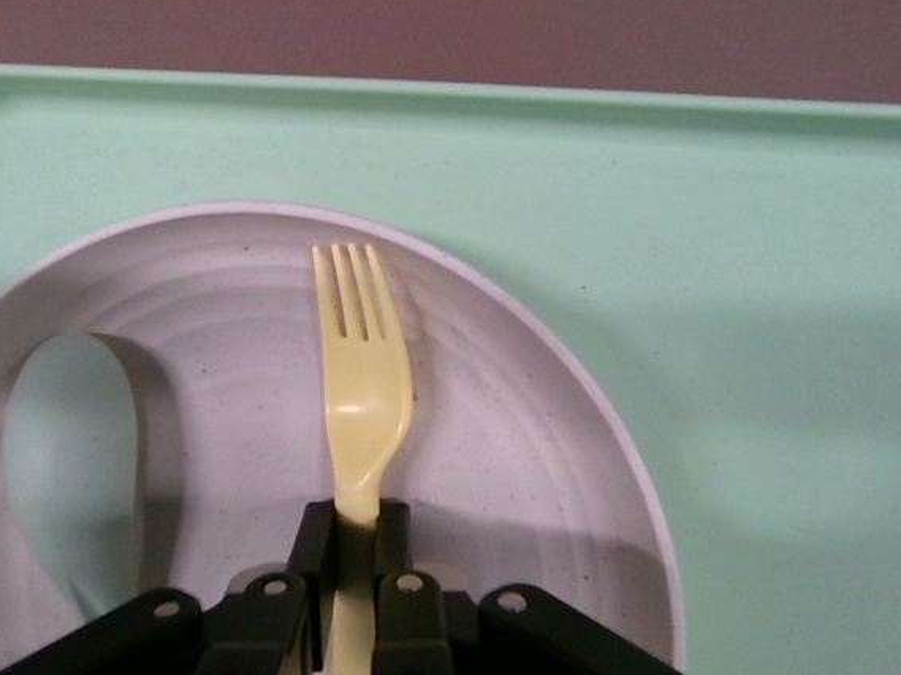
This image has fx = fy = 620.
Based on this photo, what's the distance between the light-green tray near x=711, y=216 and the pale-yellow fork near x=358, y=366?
Approximately 9.7 centimeters.
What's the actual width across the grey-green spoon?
Approximately 3.3 centimeters.
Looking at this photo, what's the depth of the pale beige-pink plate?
Approximately 15.2 centimeters.
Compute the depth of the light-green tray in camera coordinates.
Approximately 15.5 centimeters.
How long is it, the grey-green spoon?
Approximately 6.8 centimeters.
